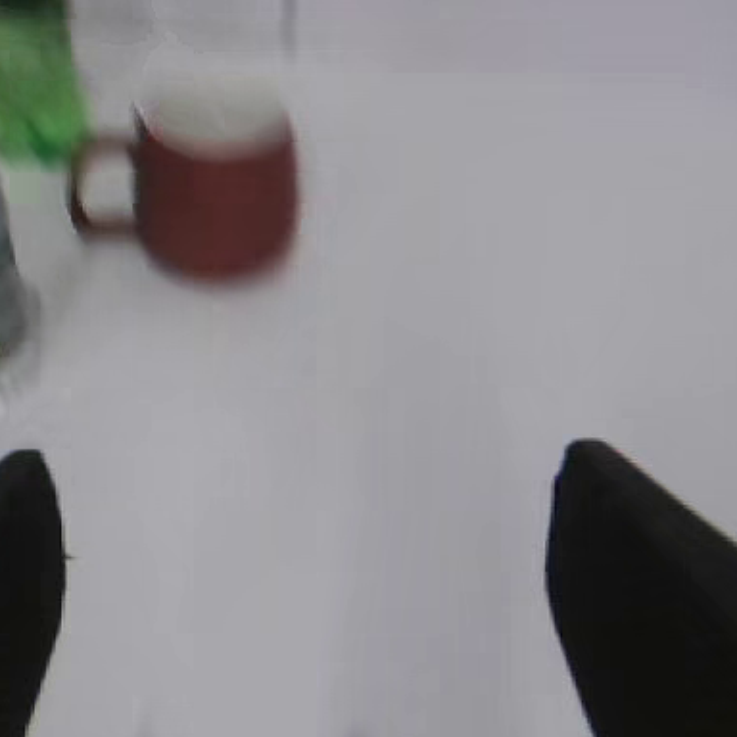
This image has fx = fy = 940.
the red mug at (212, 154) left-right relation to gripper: left
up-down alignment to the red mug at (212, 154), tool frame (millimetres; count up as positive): -34
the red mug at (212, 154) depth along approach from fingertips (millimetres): 320
